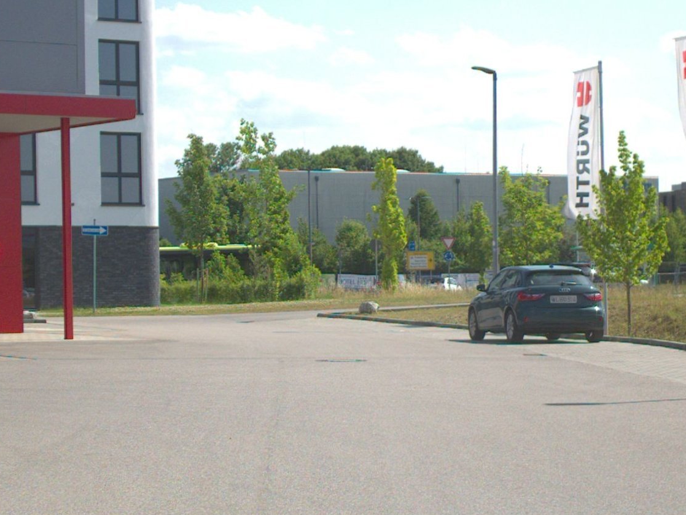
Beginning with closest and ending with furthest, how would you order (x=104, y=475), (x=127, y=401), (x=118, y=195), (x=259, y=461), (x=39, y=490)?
(x=39, y=490), (x=104, y=475), (x=259, y=461), (x=127, y=401), (x=118, y=195)

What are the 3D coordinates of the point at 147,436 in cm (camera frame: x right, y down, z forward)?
(-166, 151, 1778)

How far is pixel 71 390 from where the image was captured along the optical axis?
24090 millimetres

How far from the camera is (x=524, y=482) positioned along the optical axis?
14.0 metres

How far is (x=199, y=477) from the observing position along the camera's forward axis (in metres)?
14.5

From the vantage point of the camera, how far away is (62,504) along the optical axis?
42.2 ft

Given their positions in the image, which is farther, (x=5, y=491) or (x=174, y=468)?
(x=174, y=468)

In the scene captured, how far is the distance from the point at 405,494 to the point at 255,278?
202ft

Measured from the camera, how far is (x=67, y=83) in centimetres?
3835

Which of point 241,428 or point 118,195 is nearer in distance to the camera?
point 241,428

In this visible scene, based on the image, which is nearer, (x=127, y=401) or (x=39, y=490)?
(x=39, y=490)

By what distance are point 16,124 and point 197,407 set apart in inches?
801

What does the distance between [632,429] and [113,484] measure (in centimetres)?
582

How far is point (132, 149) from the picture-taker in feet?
241

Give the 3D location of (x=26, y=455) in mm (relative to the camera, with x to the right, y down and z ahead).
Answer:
(-2423, 1508, 16053)

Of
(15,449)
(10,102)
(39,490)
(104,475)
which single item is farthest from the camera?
(10,102)

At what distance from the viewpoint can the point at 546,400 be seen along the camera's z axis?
21.8 meters

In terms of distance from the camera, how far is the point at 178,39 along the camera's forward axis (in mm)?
74482

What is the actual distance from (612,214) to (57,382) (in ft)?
103

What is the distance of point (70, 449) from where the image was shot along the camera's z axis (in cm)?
1665

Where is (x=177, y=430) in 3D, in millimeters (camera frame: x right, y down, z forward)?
(-1454, 1501, 18381)

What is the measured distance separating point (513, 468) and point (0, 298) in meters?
28.1

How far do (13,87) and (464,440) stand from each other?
72.5ft
